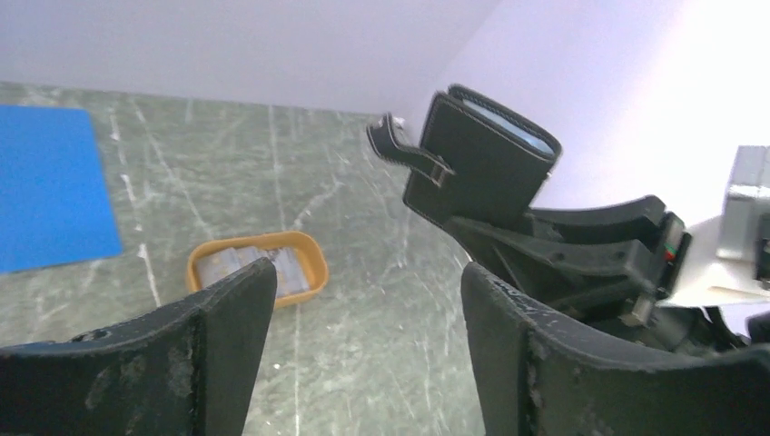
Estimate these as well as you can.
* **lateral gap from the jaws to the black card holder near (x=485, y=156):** Right 65 mm
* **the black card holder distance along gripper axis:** 94 mm
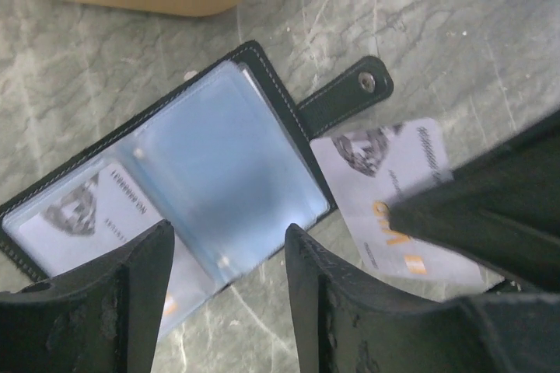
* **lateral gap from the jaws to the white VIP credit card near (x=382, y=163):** Right 63 mm
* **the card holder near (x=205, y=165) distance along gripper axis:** 33 mm
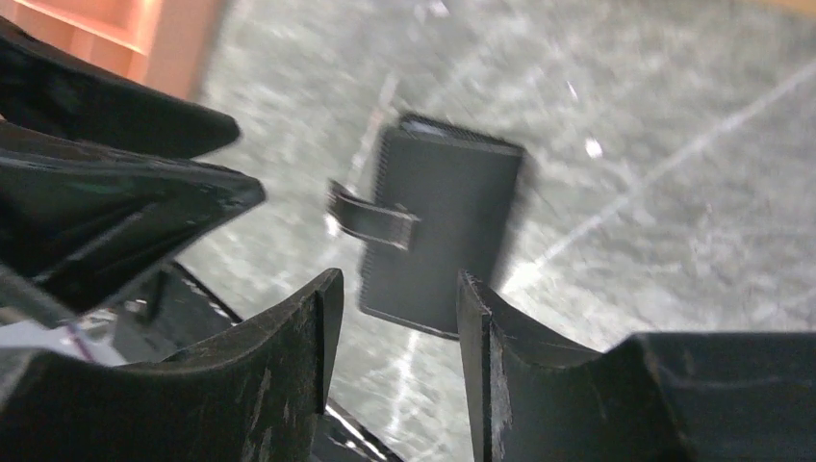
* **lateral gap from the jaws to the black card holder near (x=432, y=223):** Right 14 mm
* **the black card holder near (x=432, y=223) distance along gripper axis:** 60 mm
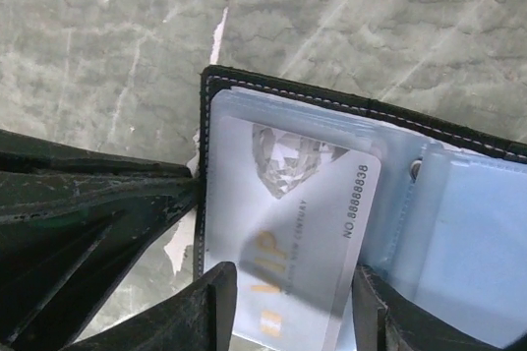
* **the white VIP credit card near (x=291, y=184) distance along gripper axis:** 15 mm
